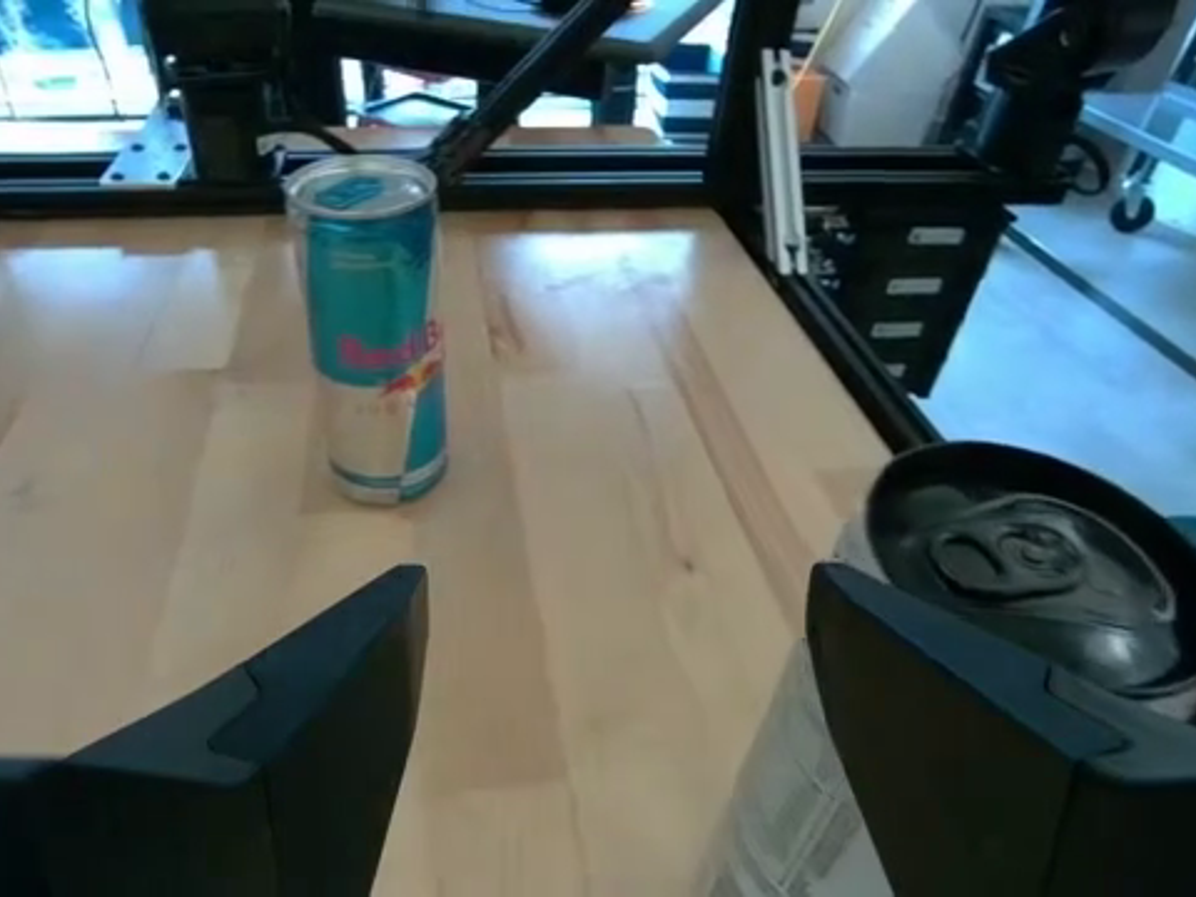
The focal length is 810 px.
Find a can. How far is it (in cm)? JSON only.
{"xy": [362, 198], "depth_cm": 28.4}
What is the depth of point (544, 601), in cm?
31.3
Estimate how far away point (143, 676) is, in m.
0.278
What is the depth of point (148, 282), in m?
0.482
